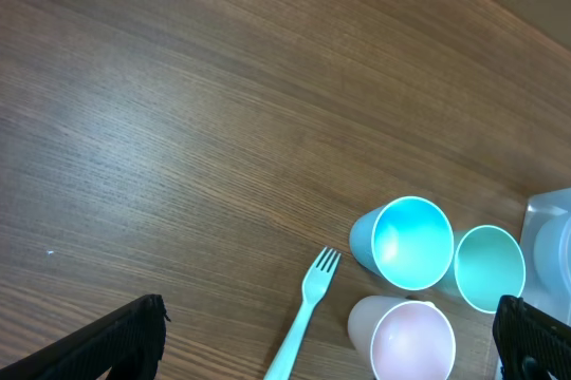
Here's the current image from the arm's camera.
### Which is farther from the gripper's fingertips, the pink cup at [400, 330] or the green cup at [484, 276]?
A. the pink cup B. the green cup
B. the green cup

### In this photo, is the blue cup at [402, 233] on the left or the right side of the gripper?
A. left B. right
B. right

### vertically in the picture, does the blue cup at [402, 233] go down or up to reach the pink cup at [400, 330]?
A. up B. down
B. down

